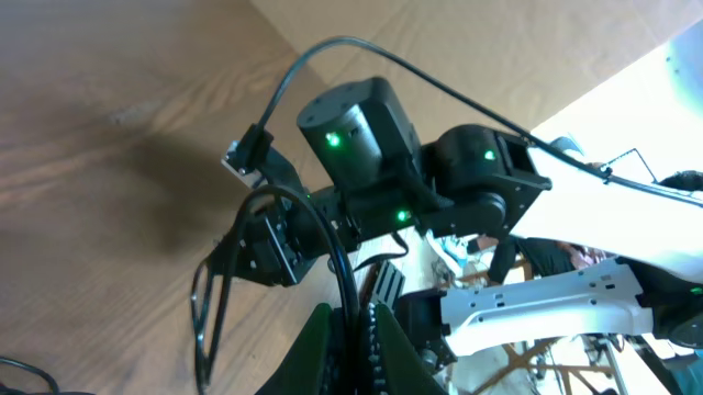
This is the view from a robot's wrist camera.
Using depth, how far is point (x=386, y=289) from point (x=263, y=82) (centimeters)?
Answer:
Roughly 46.9 cm
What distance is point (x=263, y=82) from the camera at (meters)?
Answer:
Roughly 0.719 m
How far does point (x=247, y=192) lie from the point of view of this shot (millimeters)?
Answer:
Roughly 539 mm
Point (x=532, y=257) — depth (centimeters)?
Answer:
Roughly 170.4 cm
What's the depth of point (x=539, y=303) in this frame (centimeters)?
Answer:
Roughly 37.0 cm
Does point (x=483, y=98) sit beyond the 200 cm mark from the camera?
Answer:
Nope
